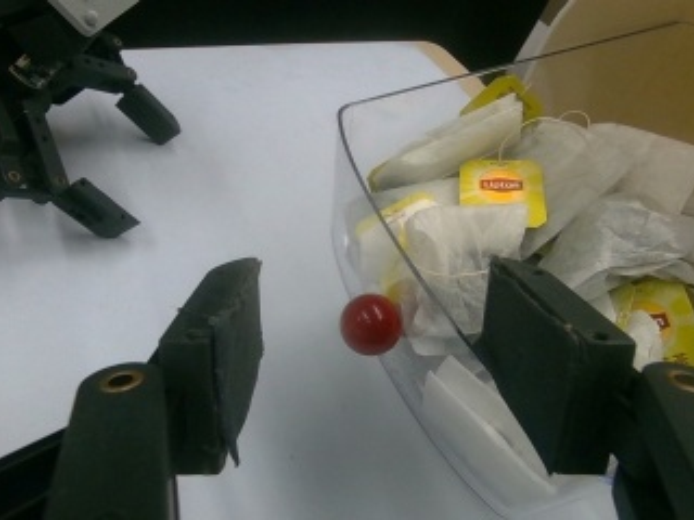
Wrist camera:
point [560, 438] depth (mm)	75
the tea bags at [571, 232] depth from viewpoint (mm)	148
point [276, 323] depth value (mm)	264
distance camera to point [315, 334] (mm)	264
camera range to point [614, 178] (mm)	156
point [96, 276] z distance from camera (mm)	253
point [322, 187] vs point [365, 495] depth delta (mm)	128
est. distance point [614, 178] to the tea bags at [571, 232] (mm)	27
